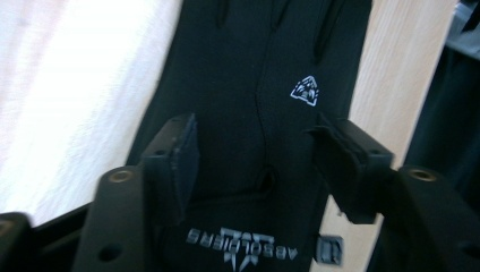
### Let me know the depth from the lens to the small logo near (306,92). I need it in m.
0.120m

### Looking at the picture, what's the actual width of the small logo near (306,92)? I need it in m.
0.012m

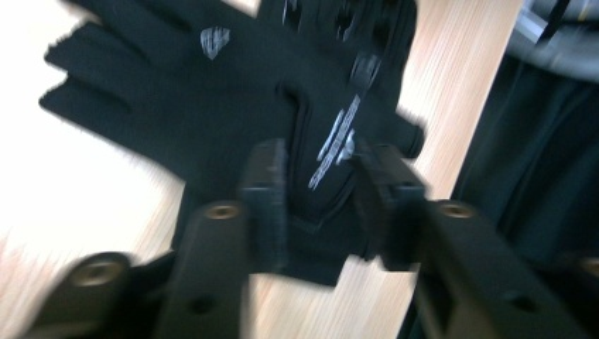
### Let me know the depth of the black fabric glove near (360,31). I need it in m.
0.180m

